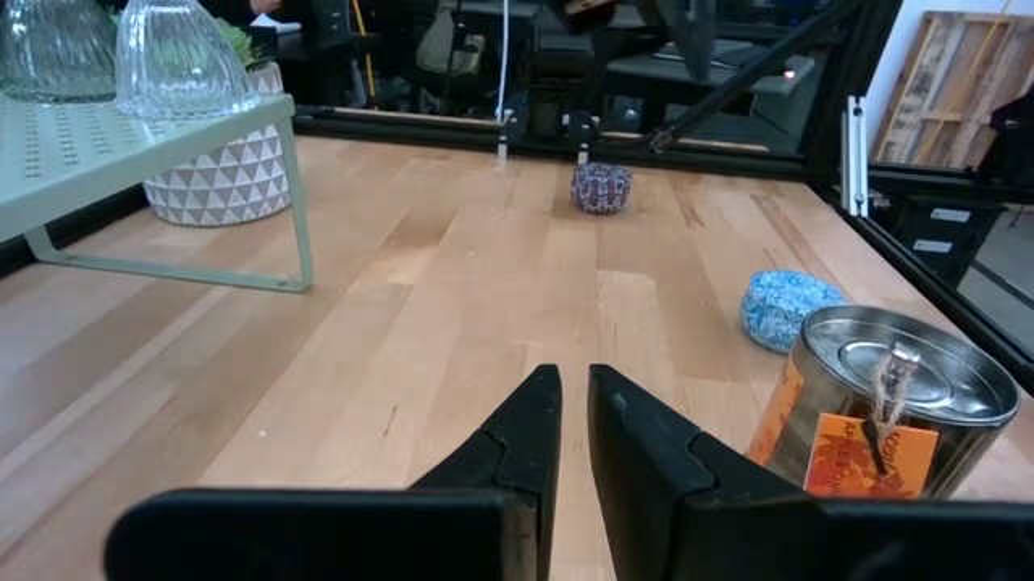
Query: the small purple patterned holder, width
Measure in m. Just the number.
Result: 0.06
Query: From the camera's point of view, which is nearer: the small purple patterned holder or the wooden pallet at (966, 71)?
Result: small purple patterned holder
